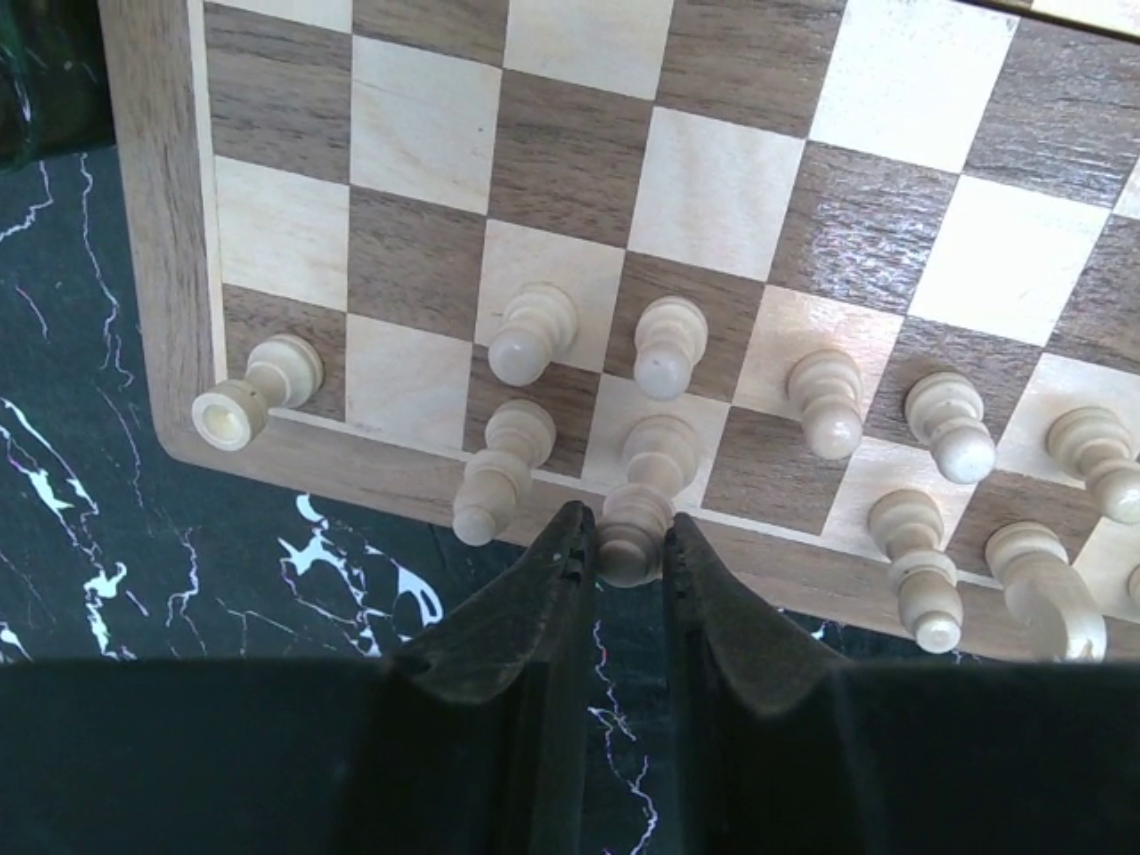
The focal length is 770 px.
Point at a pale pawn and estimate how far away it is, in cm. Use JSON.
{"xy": [284, 366], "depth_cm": 17.8}
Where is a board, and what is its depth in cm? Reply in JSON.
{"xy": [1085, 223], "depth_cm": 15.0}
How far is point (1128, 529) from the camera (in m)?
0.181
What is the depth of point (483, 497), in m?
0.155
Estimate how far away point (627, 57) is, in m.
0.146
